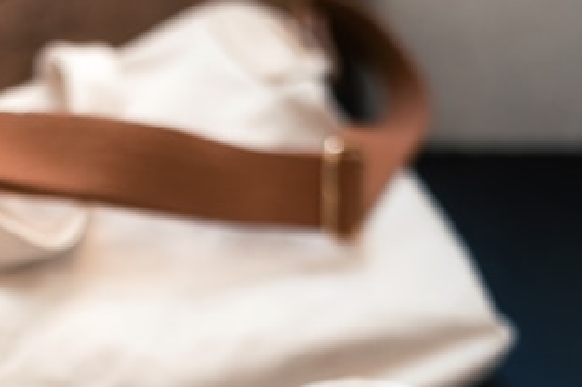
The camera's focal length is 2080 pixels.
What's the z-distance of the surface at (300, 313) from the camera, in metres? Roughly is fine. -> Looks like 0.94 metres.
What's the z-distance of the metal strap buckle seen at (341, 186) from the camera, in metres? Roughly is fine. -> Looks like 0.97 metres.
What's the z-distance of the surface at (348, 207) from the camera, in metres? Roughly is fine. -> Looks like 0.97 metres.
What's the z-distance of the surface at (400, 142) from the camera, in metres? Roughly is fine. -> Looks like 1.02 metres.
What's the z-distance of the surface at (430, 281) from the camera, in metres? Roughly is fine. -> Looks like 0.98 metres.
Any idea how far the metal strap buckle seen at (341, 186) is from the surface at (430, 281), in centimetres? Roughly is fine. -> My estimate is 6 centimetres.
